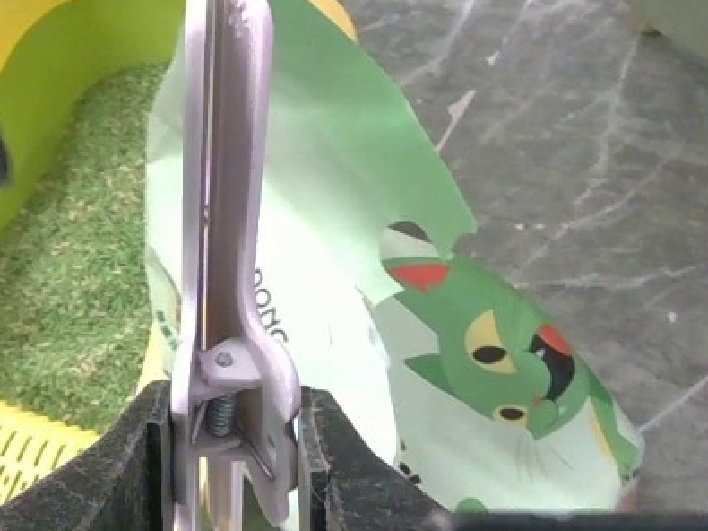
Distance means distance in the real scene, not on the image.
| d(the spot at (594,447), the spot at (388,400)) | 10.3 cm |
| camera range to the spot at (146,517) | 10.2 cm |
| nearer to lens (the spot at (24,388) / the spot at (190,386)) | the spot at (190,386) |
